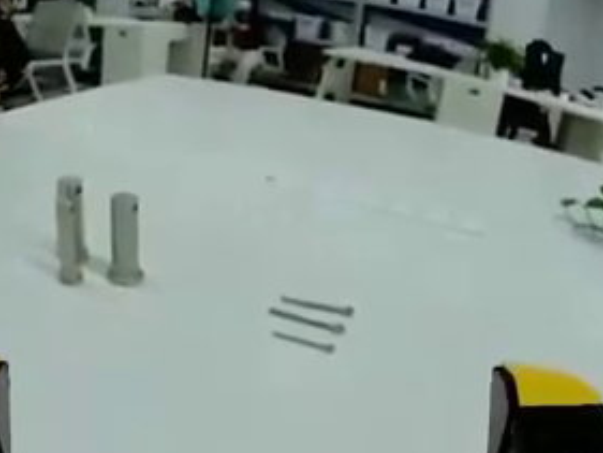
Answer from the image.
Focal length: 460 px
Input: what depth is point (54, 22) at
Report lengths in metres.
Output: It's 2.07m away.
Input: point (50, 370) further than 0.09m from cam
Write 1 for yes and 0 for no.
Output: 1
Input: how much further back is point (449, 65) compared to point (3, 67)
Report lengths in metres.
Output: 1.59m behind.
Input: Does point (9, 54) fall at a range of less than 1m from the camera? Write 1 for yes and 0 for no.
Output: 0
Input: In three-dimensional space, how far apart are point (54, 22) and point (125, 33)? Report lengths in metres.
Output: roughly 1.09m
Input: How far are point (516, 65) and point (50, 370) from each other? Report lengths in metres.
Output: 3.44m
Input: In this picture, how far from the camera is point (516, 65)? Report lengths in metres.
Output: Its depth is about 2.93m.
Input: What depth does the camera see point (125, 33) at? Report lengths in metres.
Output: 3.09m.
